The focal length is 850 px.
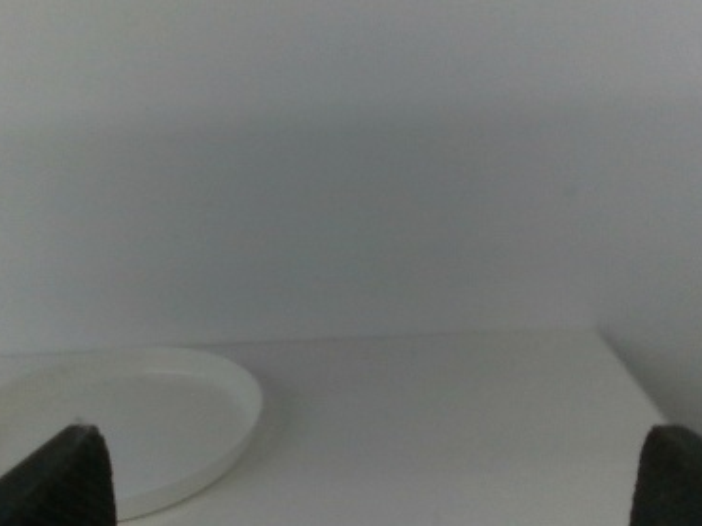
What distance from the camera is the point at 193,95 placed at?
1.964 ft

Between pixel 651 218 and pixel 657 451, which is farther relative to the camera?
pixel 651 218

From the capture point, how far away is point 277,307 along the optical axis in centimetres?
66.2

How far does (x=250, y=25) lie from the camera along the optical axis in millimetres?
585

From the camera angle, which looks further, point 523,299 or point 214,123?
point 523,299

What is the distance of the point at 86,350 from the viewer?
2.155 ft

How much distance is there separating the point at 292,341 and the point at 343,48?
0.220 m

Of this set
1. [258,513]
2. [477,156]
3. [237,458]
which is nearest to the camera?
[258,513]

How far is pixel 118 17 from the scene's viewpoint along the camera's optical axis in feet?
1.893

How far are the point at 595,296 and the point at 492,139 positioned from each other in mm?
154

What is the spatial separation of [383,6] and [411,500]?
1.074 ft

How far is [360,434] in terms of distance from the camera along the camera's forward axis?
53.1cm

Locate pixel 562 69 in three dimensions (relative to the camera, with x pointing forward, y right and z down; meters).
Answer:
(0.611, 0.150, -0.137)

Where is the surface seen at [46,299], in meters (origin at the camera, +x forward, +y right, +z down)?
(0.643, -0.230, 0.028)

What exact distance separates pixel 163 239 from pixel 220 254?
0.043 metres

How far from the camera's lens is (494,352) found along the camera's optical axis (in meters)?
0.633

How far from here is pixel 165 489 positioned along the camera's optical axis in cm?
46.0

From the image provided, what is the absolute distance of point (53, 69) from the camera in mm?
584

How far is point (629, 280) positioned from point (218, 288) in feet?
1.044

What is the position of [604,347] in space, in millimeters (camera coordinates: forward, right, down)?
(645, 189, 63)

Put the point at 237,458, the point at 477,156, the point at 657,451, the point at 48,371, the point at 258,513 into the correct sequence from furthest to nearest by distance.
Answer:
1. the point at 477,156
2. the point at 48,371
3. the point at 237,458
4. the point at 258,513
5. the point at 657,451

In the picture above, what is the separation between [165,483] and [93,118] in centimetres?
26.4

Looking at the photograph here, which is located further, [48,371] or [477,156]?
[477,156]
